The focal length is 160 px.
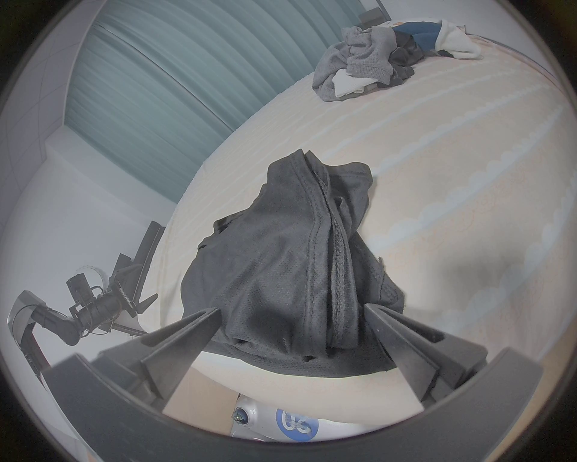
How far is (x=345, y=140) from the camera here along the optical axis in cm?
20.0

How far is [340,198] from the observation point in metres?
0.13

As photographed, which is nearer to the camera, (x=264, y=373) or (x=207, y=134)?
(x=264, y=373)

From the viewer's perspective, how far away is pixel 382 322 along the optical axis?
66mm

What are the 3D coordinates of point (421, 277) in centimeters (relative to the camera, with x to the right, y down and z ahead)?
(9.1, 3.1, 8.4)

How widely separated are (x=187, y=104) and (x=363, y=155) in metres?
1.86

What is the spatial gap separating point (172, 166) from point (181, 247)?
75.18 inches

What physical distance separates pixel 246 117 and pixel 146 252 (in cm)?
209.1

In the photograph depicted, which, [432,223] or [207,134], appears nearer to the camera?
[432,223]

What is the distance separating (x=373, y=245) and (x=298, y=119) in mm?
381

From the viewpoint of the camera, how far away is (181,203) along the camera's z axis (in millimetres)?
908

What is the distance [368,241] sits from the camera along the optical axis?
0.12 meters

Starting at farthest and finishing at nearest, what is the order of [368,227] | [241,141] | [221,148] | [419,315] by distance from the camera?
1. [221,148]
2. [241,141]
3. [368,227]
4. [419,315]

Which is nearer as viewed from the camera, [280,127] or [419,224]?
[419,224]

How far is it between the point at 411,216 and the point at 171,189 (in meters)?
2.71

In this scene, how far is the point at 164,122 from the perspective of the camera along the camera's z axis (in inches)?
47.15

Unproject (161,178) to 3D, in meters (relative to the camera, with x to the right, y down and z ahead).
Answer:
(-1.789, -0.749, 1.772)

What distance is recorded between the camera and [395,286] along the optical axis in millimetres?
91

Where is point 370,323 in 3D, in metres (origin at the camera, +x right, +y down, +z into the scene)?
(0.049, 0.055, 0.079)

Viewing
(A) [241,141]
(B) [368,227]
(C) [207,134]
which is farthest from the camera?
(C) [207,134]

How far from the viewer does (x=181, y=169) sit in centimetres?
172.6

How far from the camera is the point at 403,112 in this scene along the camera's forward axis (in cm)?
15.4

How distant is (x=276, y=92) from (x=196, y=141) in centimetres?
102.4
